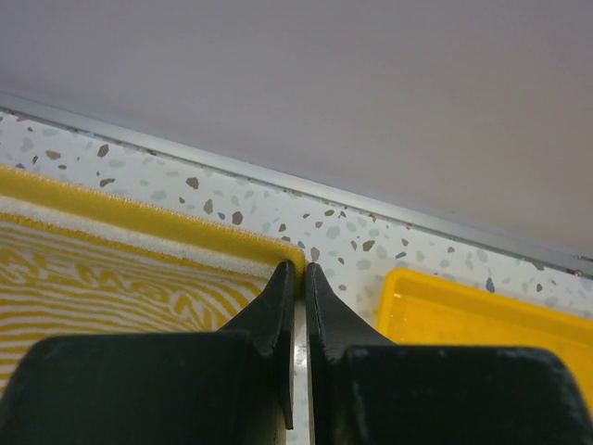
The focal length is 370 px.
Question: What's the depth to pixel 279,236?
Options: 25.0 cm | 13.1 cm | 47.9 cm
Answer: 47.9 cm

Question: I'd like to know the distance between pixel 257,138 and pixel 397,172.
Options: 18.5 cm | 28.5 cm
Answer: 18.5 cm

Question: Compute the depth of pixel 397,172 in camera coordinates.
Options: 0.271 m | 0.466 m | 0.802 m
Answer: 0.466 m

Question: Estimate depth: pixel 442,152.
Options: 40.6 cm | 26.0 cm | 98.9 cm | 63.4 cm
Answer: 40.6 cm

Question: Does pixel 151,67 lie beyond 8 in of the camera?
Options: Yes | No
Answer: Yes

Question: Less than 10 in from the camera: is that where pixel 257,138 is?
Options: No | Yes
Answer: No

